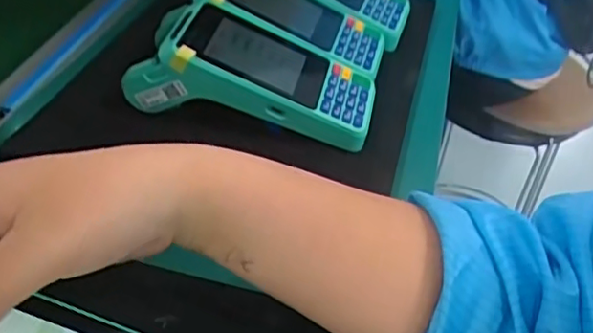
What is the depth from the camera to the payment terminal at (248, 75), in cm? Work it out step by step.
Edges: (124, 74), (370, 121)
Physical size parallel to the image plane ≈ 18.4 cm
Size in the image = √((370 − 124)² + (121 − 74)²) = 250 px
Focal length ≈ 600 px
Distance from the camera = focal length × physical size / size in the image = 600 × 18.4 / 250 = 44.2 cm
